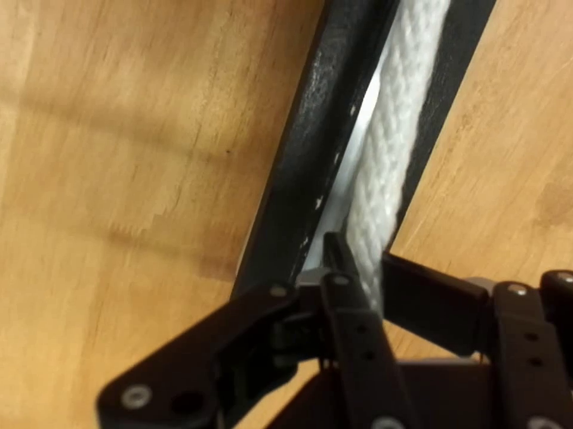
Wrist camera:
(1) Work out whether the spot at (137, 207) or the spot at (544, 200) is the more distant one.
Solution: the spot at (544, 200)
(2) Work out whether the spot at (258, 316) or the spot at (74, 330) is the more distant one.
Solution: the spot at (74, 330)
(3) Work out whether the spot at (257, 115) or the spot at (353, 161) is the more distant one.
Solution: the spot at (257, 115)
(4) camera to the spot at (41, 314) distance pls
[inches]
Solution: 10.0 inches
